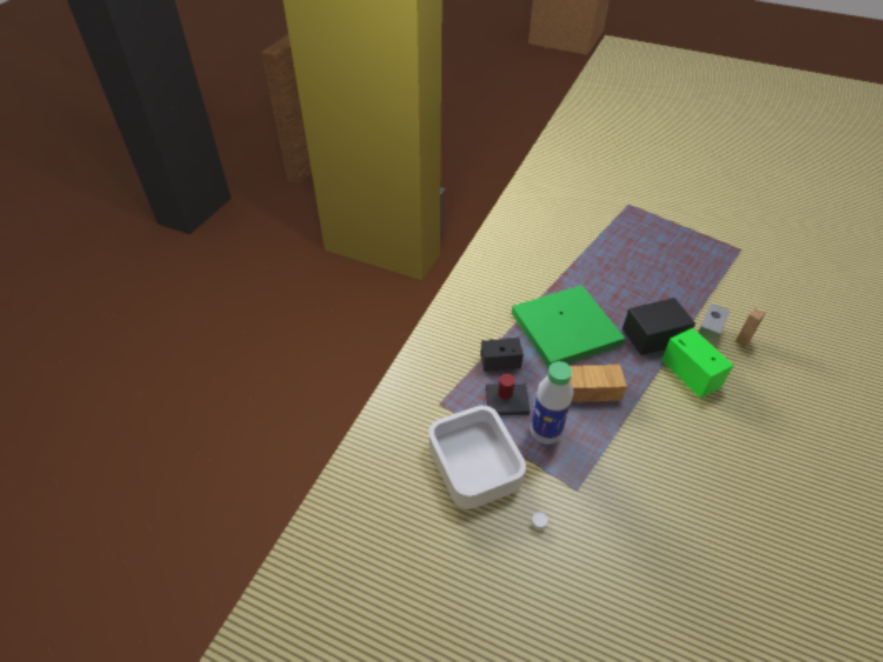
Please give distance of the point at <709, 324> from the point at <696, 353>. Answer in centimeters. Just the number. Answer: 8.3
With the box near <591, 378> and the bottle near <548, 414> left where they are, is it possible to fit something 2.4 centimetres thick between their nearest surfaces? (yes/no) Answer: Yes.
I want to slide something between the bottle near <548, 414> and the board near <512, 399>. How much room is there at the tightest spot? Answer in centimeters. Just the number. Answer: 1.2
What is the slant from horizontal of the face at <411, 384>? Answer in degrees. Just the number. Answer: 0
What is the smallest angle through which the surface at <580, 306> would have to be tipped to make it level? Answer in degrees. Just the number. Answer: 0
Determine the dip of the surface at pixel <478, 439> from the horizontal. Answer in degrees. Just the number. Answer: 0
